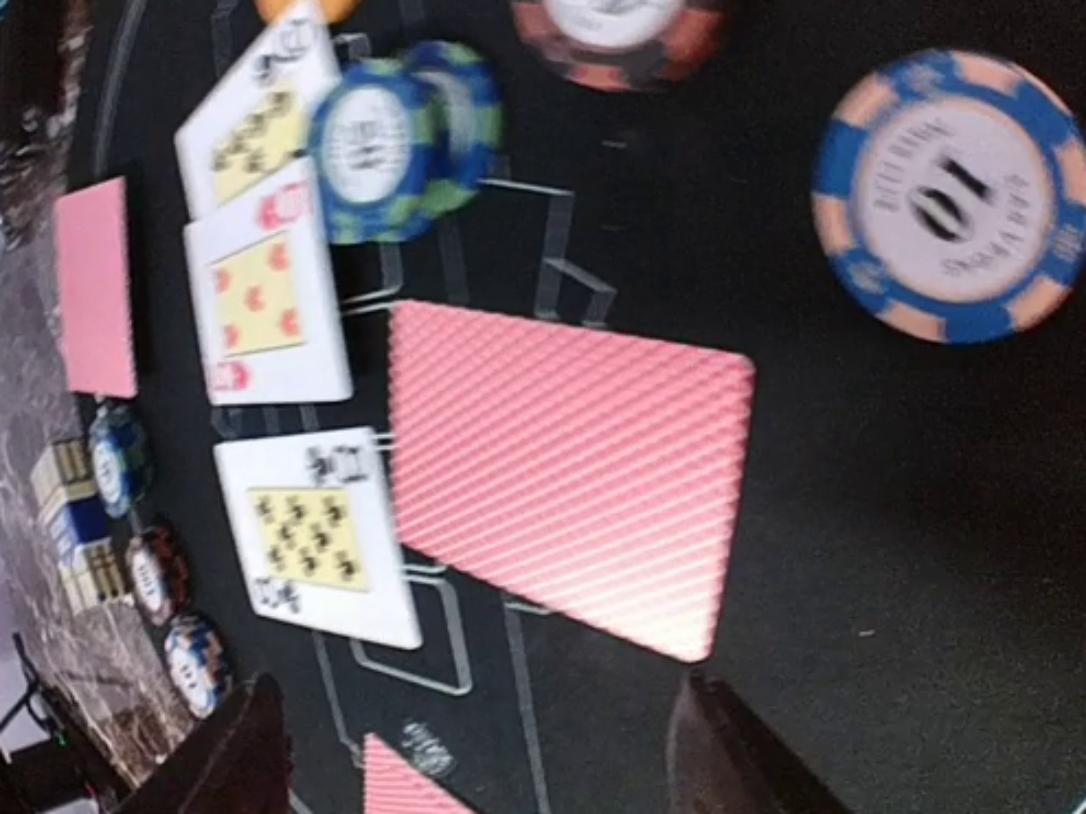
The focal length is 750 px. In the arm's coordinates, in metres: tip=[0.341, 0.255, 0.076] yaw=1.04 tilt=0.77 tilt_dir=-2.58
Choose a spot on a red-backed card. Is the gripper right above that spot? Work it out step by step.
Red-backed card: pixel (569, 457)
Where the gripper would land: (680, 577)
Error right in the image ≈ -0.027 m
Error up in the image ≈ 0.020 m
Image right, in the arm's axes = (cos(yaw), sin(yaw)) = (cos(1.04), sin(1.04)) = (0.506, 0.862)
Image up, in the arm's axes = (-sin(yaw), cos(yaw)) = (-0.862, 0.506)
Move = error right × image right + error up × image up = -0.027 × (0.506, 0.862) + 0.020 × (-0.862, 0.506) = (-0.031, -0.013) m
Goal = tip + move = (0.341, 0.255) + (-0.031, -0.013) = (0.310, 0.242) m
Length of the move = √((-0.031)² + (-0.013)²) = 0.034 m
Lined up (within 0.02 m)? 0.034 ≥ 0.02, so no
